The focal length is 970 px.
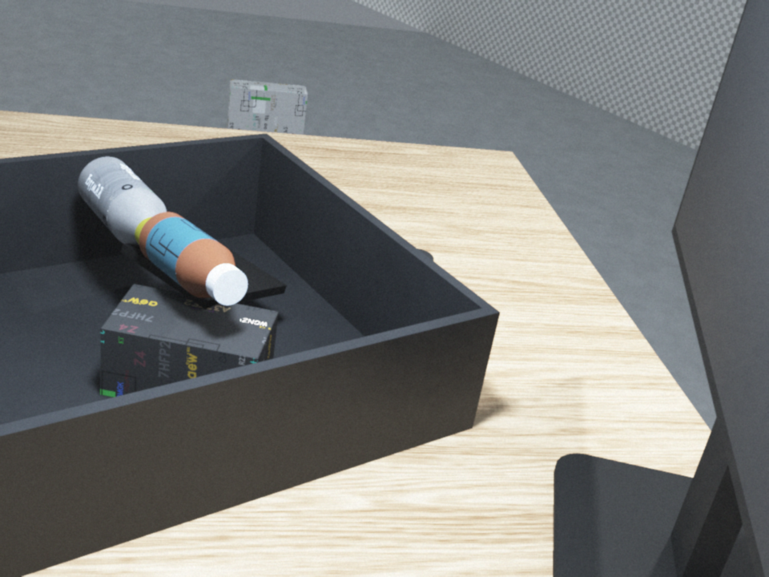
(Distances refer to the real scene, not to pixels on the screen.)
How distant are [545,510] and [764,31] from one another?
410mm

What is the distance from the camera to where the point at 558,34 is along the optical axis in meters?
4.764

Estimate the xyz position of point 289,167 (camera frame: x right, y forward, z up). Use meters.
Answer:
(-0.099, 1.021, 0.126)

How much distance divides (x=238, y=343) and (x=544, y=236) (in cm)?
55.5

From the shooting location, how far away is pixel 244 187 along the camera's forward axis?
1.076 metres

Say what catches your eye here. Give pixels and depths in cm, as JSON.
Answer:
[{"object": "bottle", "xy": [192, 258], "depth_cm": 77.6}]

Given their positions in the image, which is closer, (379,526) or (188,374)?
(379,526)

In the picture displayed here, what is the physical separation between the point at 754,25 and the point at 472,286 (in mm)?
418

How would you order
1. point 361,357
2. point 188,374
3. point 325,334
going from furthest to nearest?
point 325,334 > point 188,374 > point 361,357

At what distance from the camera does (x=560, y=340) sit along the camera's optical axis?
101.2 cm

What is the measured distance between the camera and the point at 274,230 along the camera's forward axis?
3.517 ft

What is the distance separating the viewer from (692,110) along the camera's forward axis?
14.146ft

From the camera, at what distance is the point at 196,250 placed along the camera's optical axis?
0.778 m

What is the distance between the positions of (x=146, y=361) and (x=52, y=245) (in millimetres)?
251

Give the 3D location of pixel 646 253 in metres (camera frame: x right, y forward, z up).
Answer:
(0.888, 3.297, 0.118)

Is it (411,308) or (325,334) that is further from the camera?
(325,334)

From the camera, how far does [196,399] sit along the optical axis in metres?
0.655

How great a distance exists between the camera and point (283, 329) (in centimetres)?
94.6
